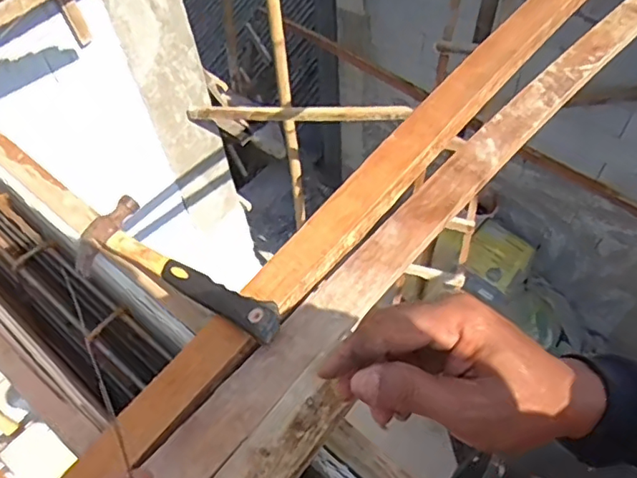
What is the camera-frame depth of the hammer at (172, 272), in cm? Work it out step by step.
Opposite edges: (95, 218), (266, 344)
Actual size across the line of sight ≈ 26.1 cm
Size in the image = √((266 − 95)² + (344 − 218)²) = 212 px
Focal length ≈ 570 px
Depth = focal length × actual size ÷ size in the image = 570 × 26.1 ÷ 212 = 70.2 cm
